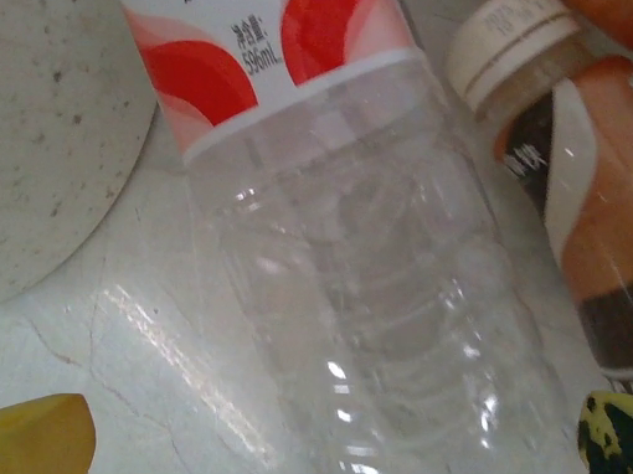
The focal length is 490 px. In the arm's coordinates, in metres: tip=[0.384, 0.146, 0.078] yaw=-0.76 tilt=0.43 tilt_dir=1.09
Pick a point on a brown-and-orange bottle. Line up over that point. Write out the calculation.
Brown-and-orange bottle: pixel (631, 221)
Spot straight below the gripper: (358, 341)
Gap right in the image: about 0.059 m
Gap up in the image: about 0.037 m
Image right, in the arm's axes = (cos(yaw), sin(yaw)) = (cos(-0.76), sin(-0.76)) = (0.725, -0.689)
Image up, in the arm's axes = (-sin(yaw), cos(yaw)) = (0.689, 0.725)
Move = gap right * image right + gap up * image up = 0.059 * (0.725, -0.689) + 0.037 * (0.689, 0.725) = (0.068, -0.014) m
Target = tip + move = (0.384, 0.146) + (0.068, -0.014) = (0.452, 0.132) m
Length of the move = sqrt(0.068^2 + (-0.014)^2) = 0.069 m
Lined up before moving (within 0.02 m)? 0.069 >= 0.02, so no
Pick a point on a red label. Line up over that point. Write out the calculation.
Red label: pixel (335, 17)
Spot straight below the gripper: (358, 341)
Gap right in the image: about 0.001 m
Gap up in the image: about 0.076 m
Image right, in the arm's axes = (cos(yaw), sin(yaw)) = (cos(-0.76), sin(-0.76)) = (0.725, -0.689)
Image up, in the arm's axes = (-sin(yaw), cos(yaw)) = (0.689, 0.725)
Move = gap right * image right + gap up * image up = 0.001 * (0.725, -0.689) + 0.076 * (0.689, 0.725) = (0.053, 0.054) m
Target = tip + move = (0.384, 0.146) + (0.053, 0.054) = (0.437, 0.200) m
Length of the move = sqrt(0.053^2 + 0.054^2) = 0.076 m
Lined up before moving (within 0.02 m)? 0.076 >= 0.02, so no
